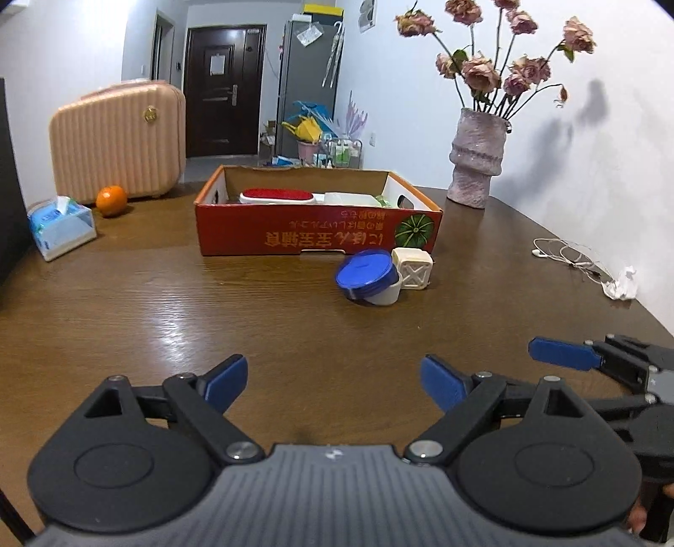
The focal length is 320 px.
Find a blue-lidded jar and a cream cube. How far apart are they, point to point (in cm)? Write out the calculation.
Blue-lidded jar: at (371, 277), depth ≈ 31.9 cm
Cream cube: at (413, 267), depth ≈ 35.2 cm
Gap in the image plane ≈ 5.4 cm
Depth gap = 35.2 - 31.9 = 3.3 cm
Straight-line distance = √(gap in the image plane² + depth gap²) = √(5.4² + 3.3²) = 6.3 cm
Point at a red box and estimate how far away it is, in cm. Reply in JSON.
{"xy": [316, 235], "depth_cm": 39.7}
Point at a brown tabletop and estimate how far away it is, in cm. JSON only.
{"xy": [168, 303], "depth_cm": 29.9}
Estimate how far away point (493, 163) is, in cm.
64.4
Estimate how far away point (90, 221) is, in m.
0.39
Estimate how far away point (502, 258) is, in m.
0.48
